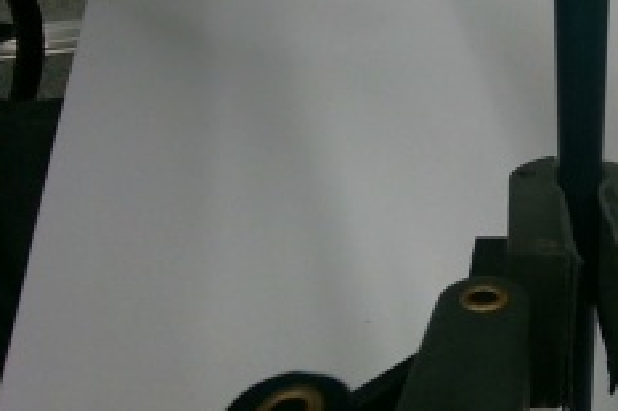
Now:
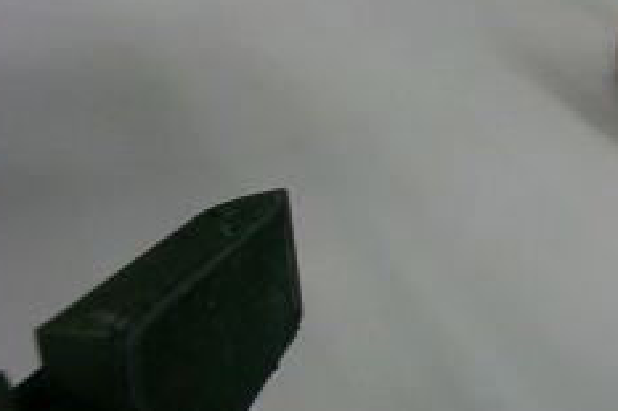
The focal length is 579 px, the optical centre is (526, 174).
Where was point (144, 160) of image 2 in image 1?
[367, 67]
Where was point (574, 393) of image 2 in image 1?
out of view
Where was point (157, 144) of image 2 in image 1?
[381, 53]
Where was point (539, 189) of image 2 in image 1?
out of view
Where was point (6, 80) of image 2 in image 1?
out of view
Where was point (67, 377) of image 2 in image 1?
on the gripper
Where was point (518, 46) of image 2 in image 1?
out of view
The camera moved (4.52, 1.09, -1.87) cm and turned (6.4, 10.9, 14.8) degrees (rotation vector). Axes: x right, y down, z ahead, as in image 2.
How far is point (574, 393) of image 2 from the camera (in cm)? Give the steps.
In image 1: out of view, so can't triangulate
Depth ≈ 17.1 cm
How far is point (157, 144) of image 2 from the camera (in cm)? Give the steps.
In image 1: (381, 53)
Lens distortion: small
With the camera's turn undone = (381, 53) rotated by (-6.4, -10.9, -14.8) degrees = (241, 170)
Disparity in x = 241 − 157 = 84 px
Pixels from centre = 241 − 526 = -285 px
Depth = (focal length × move right − pixels from centre × move ahead) / disparity = (579 × 4.52 − (-285) × (-1.87)) / 84 = (2617.08 − 532.95) / 84 = 2084.13 / 84 = 24.8 cm
